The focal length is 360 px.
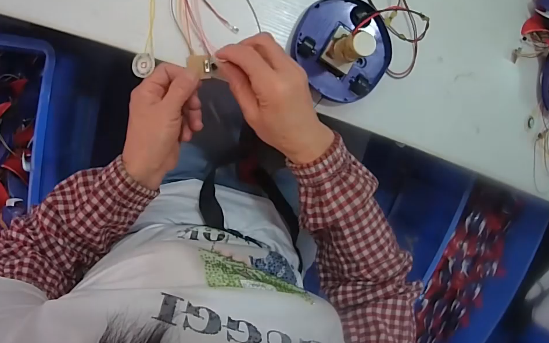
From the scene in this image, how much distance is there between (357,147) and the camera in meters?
0.666

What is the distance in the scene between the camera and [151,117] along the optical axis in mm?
319

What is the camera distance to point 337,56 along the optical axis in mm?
352

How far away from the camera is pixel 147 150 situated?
318 millimetres

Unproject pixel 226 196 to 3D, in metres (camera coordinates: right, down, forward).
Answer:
(-0.060, 0.032, 0.455)

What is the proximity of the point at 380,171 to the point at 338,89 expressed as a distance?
0.549 metres

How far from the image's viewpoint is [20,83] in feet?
1.713

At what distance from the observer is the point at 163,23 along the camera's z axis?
1.086 feet

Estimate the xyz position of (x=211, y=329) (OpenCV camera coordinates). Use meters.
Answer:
(-0.039, 0.116, 0.239)

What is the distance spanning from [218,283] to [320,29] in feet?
0.870

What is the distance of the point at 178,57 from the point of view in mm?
343

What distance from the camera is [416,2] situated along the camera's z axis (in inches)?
15.31

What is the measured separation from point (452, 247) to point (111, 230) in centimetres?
74.8

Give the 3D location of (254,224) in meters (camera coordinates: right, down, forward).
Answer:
(-0.023, 0.066, 0.446)

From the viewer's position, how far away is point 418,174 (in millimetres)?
814

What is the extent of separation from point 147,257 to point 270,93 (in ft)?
0.550
